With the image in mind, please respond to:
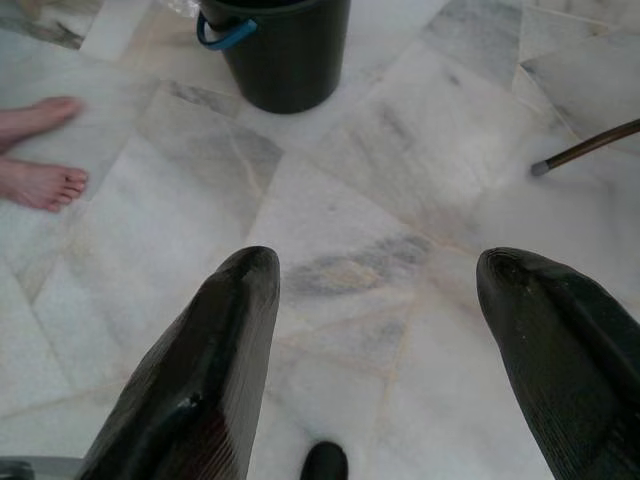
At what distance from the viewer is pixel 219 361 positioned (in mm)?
59

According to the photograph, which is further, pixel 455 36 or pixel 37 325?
pixel 455 36

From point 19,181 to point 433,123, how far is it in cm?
82.0

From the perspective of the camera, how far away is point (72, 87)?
90.5 cm

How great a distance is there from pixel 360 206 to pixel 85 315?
0.539m

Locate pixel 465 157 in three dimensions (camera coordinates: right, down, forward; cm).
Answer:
(28.4, -16.2, 79.5)

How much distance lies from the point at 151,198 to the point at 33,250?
0.241m

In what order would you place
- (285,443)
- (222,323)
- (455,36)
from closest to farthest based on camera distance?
(222,323), (285,443), (455,36)

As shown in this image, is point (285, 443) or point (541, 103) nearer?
point (285, 443)

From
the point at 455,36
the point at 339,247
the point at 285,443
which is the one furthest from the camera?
the point at 455,36

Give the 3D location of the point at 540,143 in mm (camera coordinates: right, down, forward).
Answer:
(436, -193, 802)

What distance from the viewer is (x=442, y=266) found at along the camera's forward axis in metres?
0.726

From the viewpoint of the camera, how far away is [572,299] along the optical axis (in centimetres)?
6.8

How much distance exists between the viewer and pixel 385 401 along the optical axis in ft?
2.158

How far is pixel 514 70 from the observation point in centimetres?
85.5

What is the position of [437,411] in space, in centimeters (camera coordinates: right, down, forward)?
(18.7, 27.4, 65.0)

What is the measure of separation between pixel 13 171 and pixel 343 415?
765 mm

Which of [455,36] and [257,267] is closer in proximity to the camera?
[257,267]

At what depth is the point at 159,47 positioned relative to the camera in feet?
3.035

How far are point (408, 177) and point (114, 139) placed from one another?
61.9 cm

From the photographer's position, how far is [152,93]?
889 millimetres

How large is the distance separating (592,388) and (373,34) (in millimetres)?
970

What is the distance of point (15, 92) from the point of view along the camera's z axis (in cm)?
90.9
